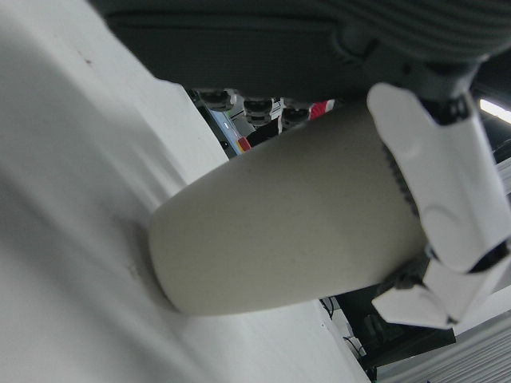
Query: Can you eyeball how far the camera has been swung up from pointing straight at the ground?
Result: Approx. 85 degrees
